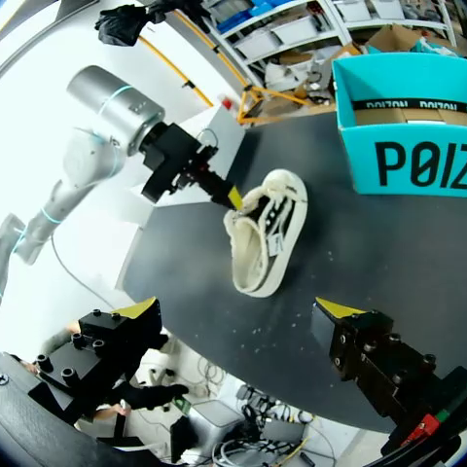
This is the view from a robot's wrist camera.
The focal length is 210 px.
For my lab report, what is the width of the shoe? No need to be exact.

Around 5 inches, I'd say.

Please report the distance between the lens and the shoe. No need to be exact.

The camera is 13 inches from the shoe.

